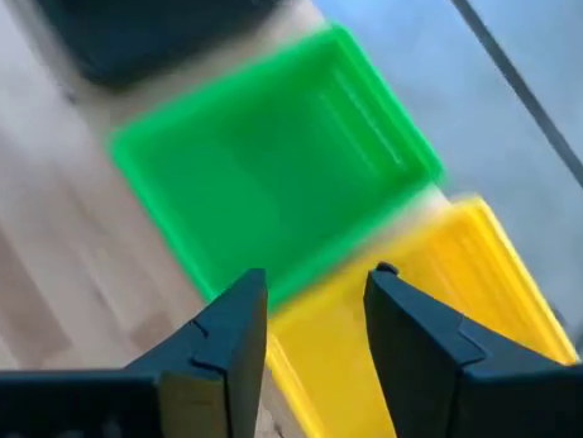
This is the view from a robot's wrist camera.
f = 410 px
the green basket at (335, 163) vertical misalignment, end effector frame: 2.8cm down
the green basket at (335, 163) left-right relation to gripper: right
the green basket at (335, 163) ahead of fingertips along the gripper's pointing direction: 24.8cm
